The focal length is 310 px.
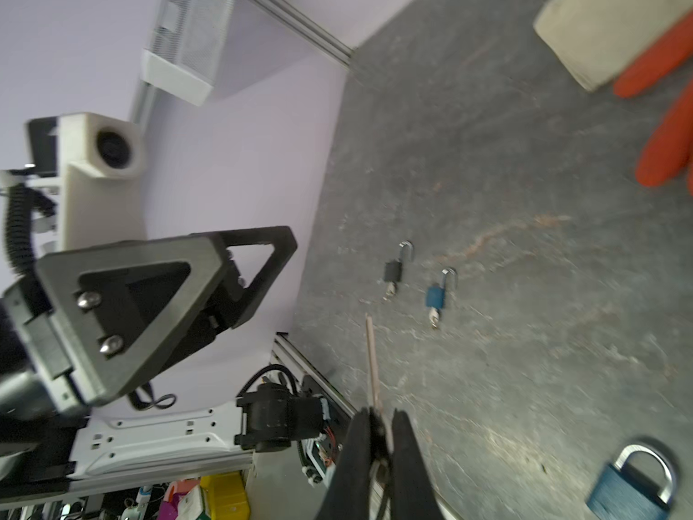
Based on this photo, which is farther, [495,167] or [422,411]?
[422,411]

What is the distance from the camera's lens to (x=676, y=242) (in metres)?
0.20

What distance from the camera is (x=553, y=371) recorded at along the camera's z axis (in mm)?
257

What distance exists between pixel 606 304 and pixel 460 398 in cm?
17.3

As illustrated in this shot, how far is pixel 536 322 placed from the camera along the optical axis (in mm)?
278

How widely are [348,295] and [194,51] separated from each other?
0.47 m

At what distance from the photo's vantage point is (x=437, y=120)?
1.485 ft

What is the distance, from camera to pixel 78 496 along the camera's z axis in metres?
0.42

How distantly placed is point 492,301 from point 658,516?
18.6cm

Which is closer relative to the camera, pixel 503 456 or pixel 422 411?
pixel 503 456

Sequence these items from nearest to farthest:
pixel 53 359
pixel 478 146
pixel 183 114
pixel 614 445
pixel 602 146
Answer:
pixel 53 359 → pixel 614 445 → pixel 602 146 → pixel 478 146 → pixel 183 114

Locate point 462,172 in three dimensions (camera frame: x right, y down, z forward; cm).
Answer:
(15.6, -10.9, 39.1)

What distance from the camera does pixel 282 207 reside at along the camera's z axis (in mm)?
792

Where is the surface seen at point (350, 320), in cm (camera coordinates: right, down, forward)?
(1.0, 10.2, 55.5)

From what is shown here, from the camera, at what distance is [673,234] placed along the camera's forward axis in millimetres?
203

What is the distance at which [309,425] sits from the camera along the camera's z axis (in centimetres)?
50.1

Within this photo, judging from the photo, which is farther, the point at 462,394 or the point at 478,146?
the point at 478,146

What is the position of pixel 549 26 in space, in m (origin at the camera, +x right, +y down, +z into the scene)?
(0.225, -0.242, 0.313)

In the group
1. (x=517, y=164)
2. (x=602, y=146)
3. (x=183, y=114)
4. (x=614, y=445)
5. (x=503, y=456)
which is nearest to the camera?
(x=614, y=445)

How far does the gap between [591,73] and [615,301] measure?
0.20 metres

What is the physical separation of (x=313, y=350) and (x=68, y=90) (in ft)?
2.09

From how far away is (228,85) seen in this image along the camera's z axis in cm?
72.4

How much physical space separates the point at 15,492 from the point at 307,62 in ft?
2.83
